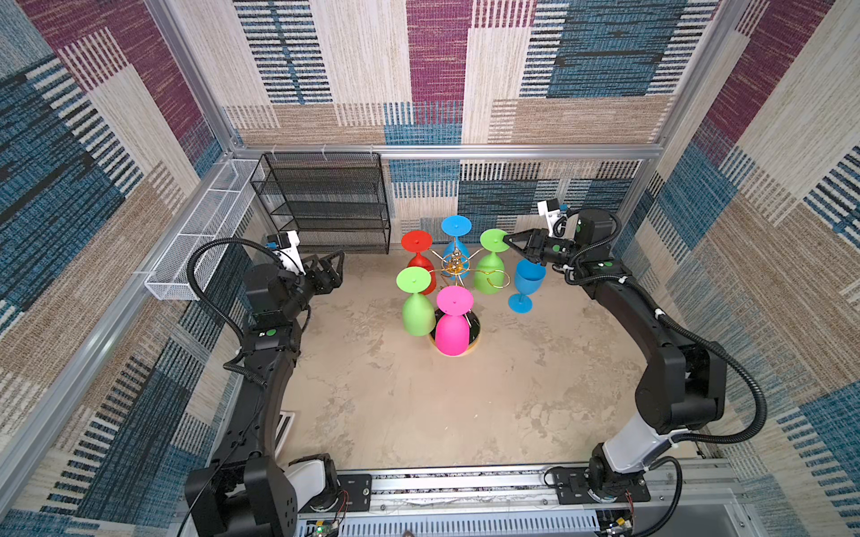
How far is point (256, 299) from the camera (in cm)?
55.2
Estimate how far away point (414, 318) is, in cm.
81.2
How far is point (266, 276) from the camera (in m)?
0.566
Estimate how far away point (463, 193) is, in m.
1.109
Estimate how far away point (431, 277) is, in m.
0.738
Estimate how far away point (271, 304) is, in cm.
56.5
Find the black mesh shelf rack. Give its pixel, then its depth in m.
(327, 195), 1.102 m
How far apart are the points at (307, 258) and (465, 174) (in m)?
0.558
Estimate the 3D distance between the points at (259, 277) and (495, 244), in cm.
50.7
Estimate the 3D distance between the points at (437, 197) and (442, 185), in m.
0.052
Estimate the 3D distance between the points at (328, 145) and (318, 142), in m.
0.030
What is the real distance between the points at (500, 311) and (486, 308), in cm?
4.6
